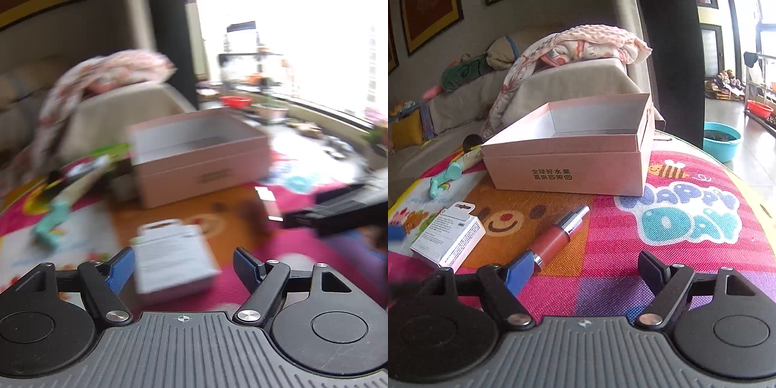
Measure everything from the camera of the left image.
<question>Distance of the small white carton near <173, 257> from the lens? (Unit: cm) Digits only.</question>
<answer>19.4</answer>
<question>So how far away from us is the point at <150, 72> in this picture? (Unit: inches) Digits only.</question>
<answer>22.4</answer>
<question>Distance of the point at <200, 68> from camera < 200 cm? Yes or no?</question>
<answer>no</answer>
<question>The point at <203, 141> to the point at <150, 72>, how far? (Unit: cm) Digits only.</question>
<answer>29.9</answer>
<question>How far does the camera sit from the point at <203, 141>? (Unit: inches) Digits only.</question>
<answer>18.4</answer>
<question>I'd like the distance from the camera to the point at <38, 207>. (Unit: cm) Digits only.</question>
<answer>32.1</answer>
